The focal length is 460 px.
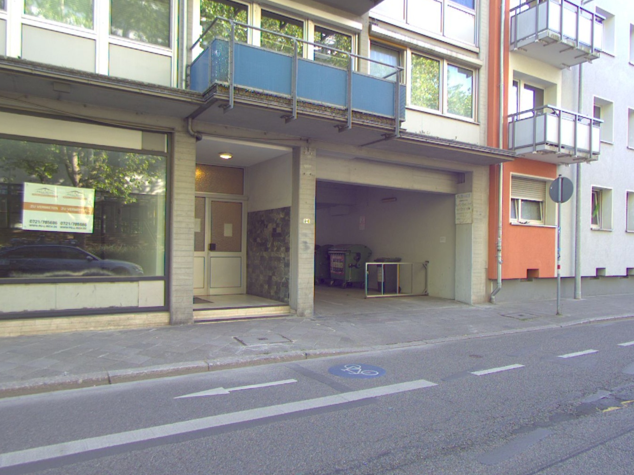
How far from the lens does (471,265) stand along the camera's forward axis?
40.5ft

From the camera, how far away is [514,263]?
13006mm

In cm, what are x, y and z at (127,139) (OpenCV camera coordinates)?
(-322, -161, 774)

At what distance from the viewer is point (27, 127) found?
694cm

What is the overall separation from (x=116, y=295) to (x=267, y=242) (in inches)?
146

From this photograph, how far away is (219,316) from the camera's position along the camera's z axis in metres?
8.59

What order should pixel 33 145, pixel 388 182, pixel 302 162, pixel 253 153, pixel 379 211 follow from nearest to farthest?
pixel 33 145, pixel 302 162, pixel 253 153, pixel 388 182, pixel 379 211

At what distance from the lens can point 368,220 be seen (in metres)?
16.0

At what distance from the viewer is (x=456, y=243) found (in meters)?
12.6

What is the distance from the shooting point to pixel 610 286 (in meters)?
16.1

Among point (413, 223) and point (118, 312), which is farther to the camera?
point (413, 223)

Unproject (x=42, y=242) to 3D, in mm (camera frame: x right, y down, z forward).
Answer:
(-11532, 212, 18941)

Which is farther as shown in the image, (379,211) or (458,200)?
(379,211)

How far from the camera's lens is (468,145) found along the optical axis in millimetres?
10761

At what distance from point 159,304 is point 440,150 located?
23.3 ft

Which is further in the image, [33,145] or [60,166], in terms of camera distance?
[60,166]

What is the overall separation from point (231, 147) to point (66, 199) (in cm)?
346

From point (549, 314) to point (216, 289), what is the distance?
781cm

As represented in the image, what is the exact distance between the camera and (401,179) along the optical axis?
11.7 meters

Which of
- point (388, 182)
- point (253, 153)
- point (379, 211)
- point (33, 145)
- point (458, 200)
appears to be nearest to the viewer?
point (33, 145)

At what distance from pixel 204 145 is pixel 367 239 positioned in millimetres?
7951

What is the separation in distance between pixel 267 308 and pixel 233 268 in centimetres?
230

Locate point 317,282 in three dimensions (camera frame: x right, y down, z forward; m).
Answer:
(0.01, 1.51, 15.97)
